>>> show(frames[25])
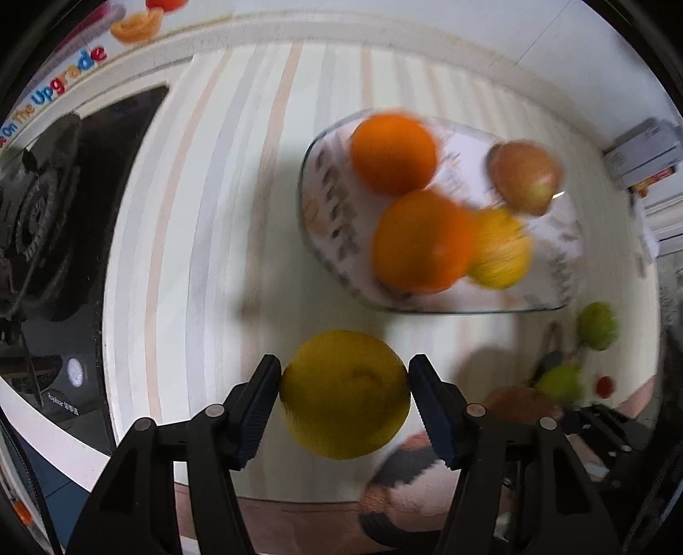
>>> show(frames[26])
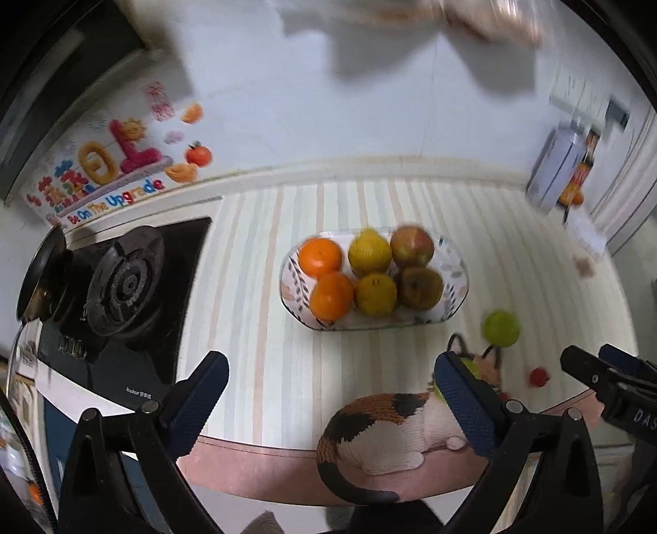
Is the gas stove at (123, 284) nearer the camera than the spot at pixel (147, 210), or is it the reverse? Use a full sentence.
Between the gas stove at (123, 284) and the spot at pixel (147, 210), the lens is nearest to the gas stove at (123, 284).
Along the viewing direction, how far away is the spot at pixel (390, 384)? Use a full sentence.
The photo places the spot at pixel (390, 384) at a depth of 31.0 cm.
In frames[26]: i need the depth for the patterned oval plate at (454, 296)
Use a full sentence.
The depth of the patterned oval plate at (454, 296) is 34.0 cm.
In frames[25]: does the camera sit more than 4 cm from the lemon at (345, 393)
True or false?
True.
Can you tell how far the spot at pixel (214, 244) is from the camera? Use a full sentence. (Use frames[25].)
The spot at pixel (214, 244) is at a depth of 17.7 cm.
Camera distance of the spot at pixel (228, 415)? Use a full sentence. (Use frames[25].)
Along the camera's viewing axis, the spot at pixel (228, 415) is 7.2 cm out.
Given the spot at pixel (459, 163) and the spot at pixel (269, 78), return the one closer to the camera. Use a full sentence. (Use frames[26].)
Comparing how far the spot at pixel (459, 163) and the spot at pixel (269, 78) are from the camera, the nearer is the spot at pixel (269, 78).
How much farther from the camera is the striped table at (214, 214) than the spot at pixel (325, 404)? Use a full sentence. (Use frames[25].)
Along the optical axis, the striped table at (214, 214) is offset behind the spot at pixel (325, 404) by 9.0 cm.
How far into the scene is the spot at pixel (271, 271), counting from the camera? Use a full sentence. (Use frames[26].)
The spot at pixel (271, 271) is at a depth of 40.9 cm.
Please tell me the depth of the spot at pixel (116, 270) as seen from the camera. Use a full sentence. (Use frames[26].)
Measured from the camera, the spot at pixel (116, 270) is 41.8 cm away.
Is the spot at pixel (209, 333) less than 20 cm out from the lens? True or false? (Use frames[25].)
True.
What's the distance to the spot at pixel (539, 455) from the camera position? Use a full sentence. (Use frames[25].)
The scene depth at the spot at pixel (539, 455) is 4.8 cm.
